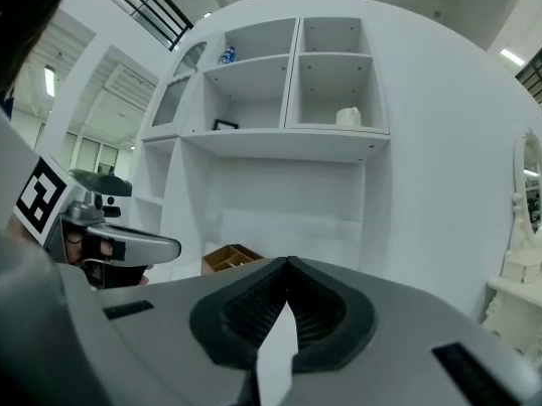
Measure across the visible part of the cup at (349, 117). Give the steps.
Real size ≈ 7.7 cm
Opposite edges: (335, 117), (361, 117)
Apparent size = 361 - 335 = 26 px
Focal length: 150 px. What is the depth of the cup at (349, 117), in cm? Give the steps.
Depth = focal length × real size / apparent size = 150 × 7.7 / 26 = 44.4 cm
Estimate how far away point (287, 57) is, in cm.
46.0
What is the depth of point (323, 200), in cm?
60.3
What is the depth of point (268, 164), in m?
0.676
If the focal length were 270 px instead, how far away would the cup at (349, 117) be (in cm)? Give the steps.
Depth = focal length × real size / apparent size = 270 × 7.7 / 26 = 80.0 cm
